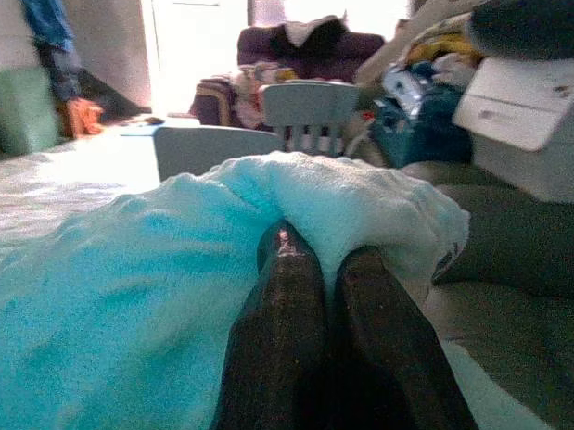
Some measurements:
I'd like the distance from the camera to pixel (444,242). In mm, please.
123mm

Estimate the true distance between pixel (290,185) and pixel (78,357). In mm, please.
62mm

Give me the difference in range between pixel (521,172) and pixel (113,214), the first being farther. In mm, please.
716mm

Where along the depth axis is pixel (78,357), counting from the camera (mm)?
79mm

need distance pixel (19,379) to pixel (113,214)
In mm, please.
50mm

Going by depth from the camera, is pixel (432,256) the nearer one relative to pixel (19,379)?
nope

please estimate depth for pixel (290,185)
In mm, please.
100mm

